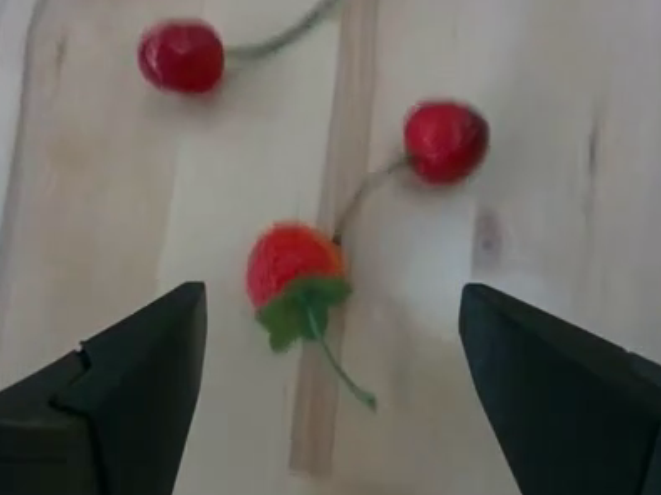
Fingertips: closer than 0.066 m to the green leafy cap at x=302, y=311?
yep

